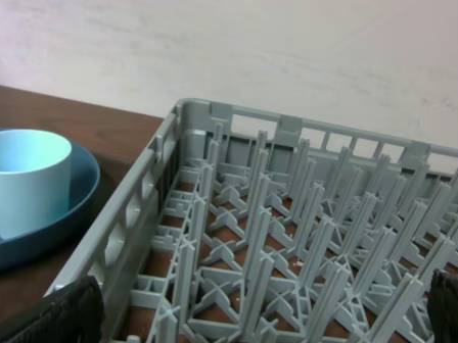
The approach-axis offset between the TCP and the light blue cup is 20.0 cm.
